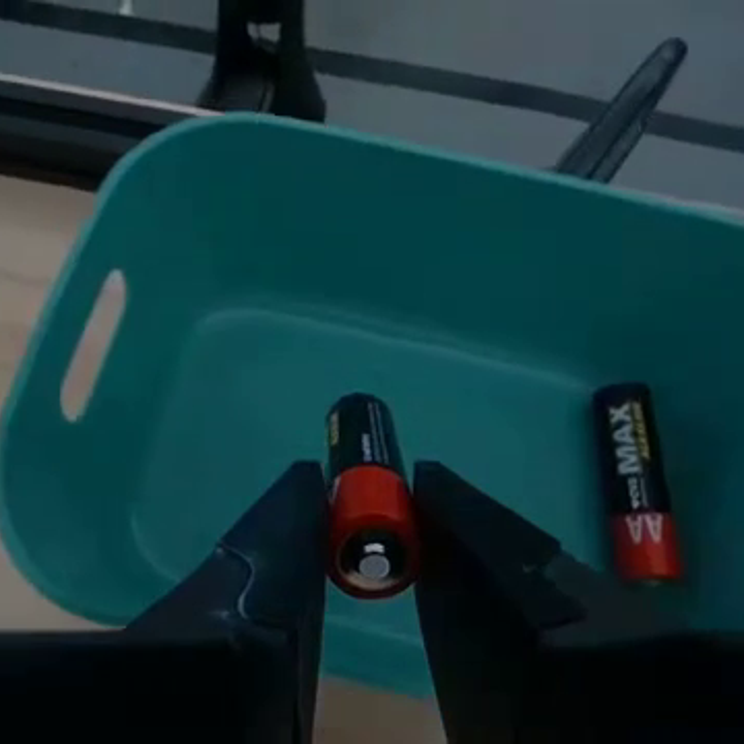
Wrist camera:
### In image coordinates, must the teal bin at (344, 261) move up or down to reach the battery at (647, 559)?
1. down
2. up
1

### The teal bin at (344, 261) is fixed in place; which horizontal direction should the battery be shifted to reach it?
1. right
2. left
2

